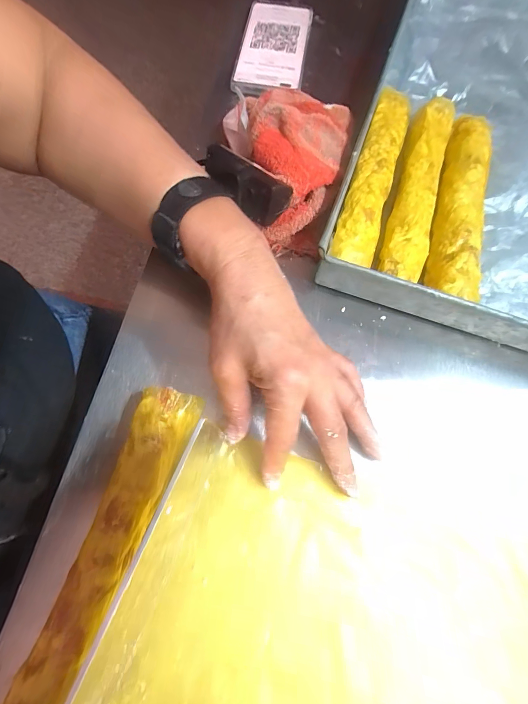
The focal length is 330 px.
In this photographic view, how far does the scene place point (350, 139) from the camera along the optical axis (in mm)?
310

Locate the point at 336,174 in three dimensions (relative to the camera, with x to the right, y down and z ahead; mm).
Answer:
(63, -154, 288)

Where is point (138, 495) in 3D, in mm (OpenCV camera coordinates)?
(-79, 90, 208)

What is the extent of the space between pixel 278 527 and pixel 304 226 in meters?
0.236

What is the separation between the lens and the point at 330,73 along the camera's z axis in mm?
375

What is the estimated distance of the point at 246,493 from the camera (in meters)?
0.235

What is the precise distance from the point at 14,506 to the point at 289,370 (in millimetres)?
249

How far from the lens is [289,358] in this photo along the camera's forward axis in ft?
0.630

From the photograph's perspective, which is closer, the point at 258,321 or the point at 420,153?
the point at 258,321

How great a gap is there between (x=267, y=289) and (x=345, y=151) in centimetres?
19.0

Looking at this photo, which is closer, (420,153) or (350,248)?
(350,248)

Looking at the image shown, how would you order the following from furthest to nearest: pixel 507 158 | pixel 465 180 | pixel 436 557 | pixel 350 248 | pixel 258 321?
1. pixel 507 158
2. pixel 465 180
3. pixel 350 248
4. pixel 436 557
5. pixel 258 321

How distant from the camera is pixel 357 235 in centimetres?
26.7

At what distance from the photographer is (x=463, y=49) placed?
0.370 metres

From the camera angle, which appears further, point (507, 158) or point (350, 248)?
point (507, 158)

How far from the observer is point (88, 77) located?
219 millimetres

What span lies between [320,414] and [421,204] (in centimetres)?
20.4

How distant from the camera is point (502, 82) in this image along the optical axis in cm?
38.2

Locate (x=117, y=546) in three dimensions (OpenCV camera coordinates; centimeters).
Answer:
(-8.7, 11.6, 19.8)

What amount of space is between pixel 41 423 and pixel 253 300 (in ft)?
0.706

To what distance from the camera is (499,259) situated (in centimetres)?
29.7

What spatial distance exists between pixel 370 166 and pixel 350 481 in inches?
10.34

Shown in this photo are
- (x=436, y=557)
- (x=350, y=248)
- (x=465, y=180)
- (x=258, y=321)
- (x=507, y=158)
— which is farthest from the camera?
(x=507, y=158)
